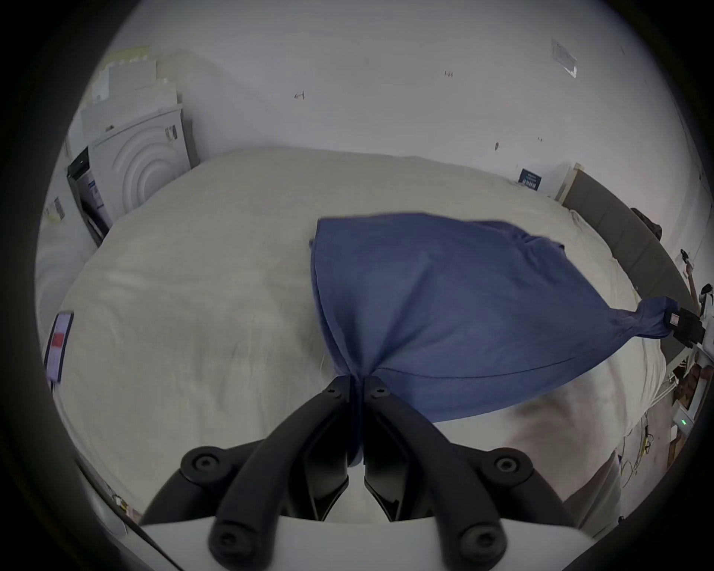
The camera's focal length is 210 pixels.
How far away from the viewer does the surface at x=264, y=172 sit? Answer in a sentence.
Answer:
I'd say 54.5 centimetres.
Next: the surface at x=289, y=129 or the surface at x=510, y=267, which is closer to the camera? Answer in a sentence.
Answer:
It's the surface at x=510, y=267.
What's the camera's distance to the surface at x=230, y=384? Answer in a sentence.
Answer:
I'd say 17.8 centimetres.
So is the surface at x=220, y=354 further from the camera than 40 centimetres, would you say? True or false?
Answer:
False.
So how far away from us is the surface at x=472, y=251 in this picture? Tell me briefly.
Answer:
31.1 centimetres or so.
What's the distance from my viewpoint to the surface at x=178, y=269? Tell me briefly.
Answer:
Looks like 26.5 centimetres.
